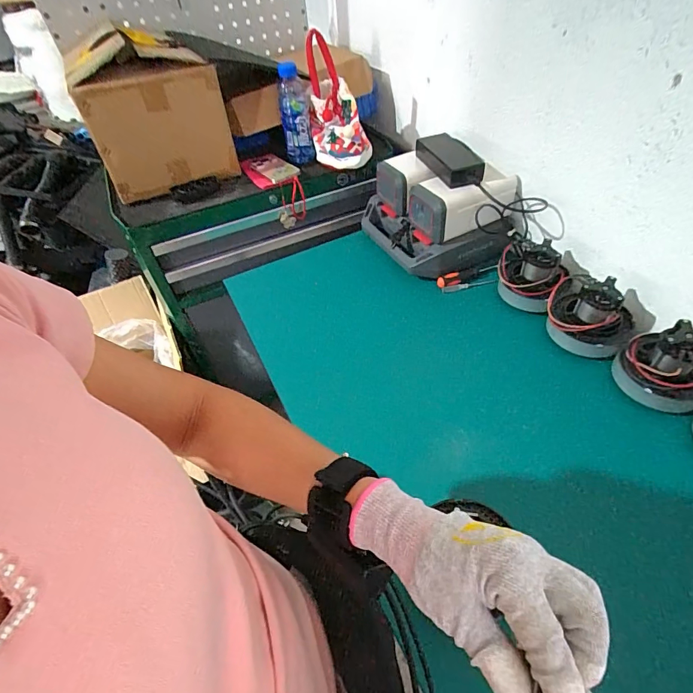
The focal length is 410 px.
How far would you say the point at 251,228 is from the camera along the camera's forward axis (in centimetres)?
99.2

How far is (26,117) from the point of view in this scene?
1565mm

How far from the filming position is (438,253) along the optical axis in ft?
2.73

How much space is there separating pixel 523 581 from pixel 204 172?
99.1 cm

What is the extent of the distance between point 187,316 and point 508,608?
1.02 meters

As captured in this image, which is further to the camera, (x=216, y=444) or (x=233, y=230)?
(x=233, y=230)

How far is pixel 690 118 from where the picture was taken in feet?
1.78

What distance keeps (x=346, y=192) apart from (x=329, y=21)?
577 millimetres

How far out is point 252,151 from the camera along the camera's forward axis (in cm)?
102.8

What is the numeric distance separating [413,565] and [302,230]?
3.164 feet

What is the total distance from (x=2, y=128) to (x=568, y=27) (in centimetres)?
193.3

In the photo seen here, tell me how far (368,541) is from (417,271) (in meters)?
0.69

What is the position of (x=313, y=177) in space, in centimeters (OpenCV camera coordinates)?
(-8.1, -41.3, 99.9)

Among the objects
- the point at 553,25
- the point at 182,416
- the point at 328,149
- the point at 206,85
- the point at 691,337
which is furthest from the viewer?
the point at 328,149

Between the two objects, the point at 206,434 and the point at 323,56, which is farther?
the point at 323,56

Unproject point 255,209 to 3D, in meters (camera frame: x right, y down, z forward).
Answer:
(-0.210, -0.317, 0.945)

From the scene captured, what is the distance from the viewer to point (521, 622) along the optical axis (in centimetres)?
19.4

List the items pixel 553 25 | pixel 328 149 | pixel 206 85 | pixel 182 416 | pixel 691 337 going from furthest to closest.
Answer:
pixel 328 149, pixel 206 85, pixel 553 25, pixel 691 337, pixel 182 416

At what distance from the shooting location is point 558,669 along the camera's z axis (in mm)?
184

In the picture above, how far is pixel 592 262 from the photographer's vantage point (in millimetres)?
753

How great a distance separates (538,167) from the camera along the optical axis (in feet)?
2.65

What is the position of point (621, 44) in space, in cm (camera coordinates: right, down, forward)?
(39.2, -43.1, 58.2)

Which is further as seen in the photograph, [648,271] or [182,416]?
[648,271]
